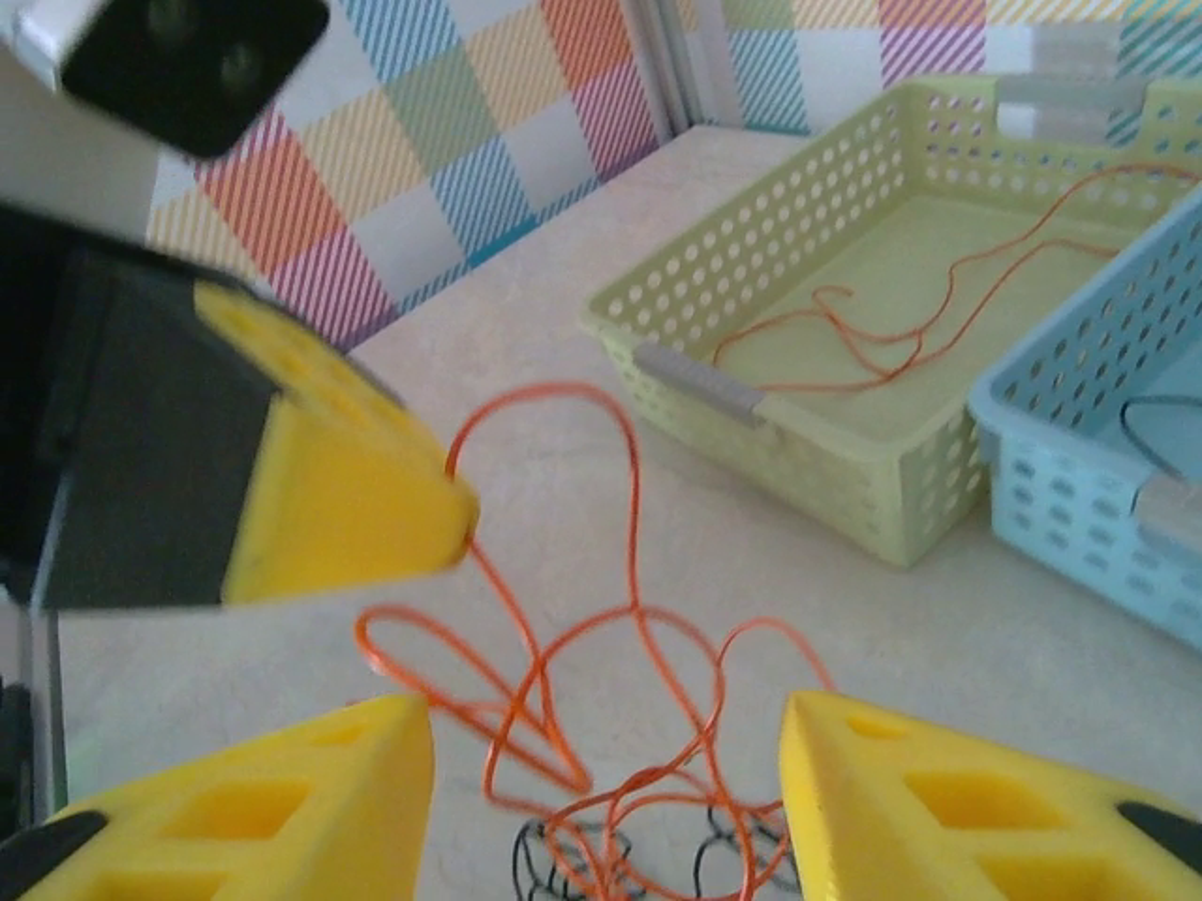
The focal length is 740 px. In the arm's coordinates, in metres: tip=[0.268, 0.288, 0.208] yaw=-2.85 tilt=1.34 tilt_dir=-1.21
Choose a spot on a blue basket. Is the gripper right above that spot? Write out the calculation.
Blue basket: pixel (1082, 502)
Spot straight below the gripper: below the picture
Offset right in the picture ≈ 0.130 m
Offset up in the picture ≈ 0.131 m
Picture right, in the arm's axes = (cos(yaw), sin(yaw)) = (cos(-2.85), sin(-2.85)) = (-0.958, -0.287)
Picture up, in the arm's axes = (-sin(yaw), cos(yaw)) = (0.287, -0.958)
Move = offset right × picture right + offset up × picture up = 0.130 × (-0.958, -0.287) + 0.131 × (0.287, -0.958) = (-0.087, -0.163) m
Target = tip + move = (0.268, 0.288) + (-0.087, -0.163) = (0.181, 0.125) m
Length of the move = √((-0.087)² + (-0.163)²) = 0.185 m
Lined up (within 0.02 m)? 0.185 ≥ 0.02, so no
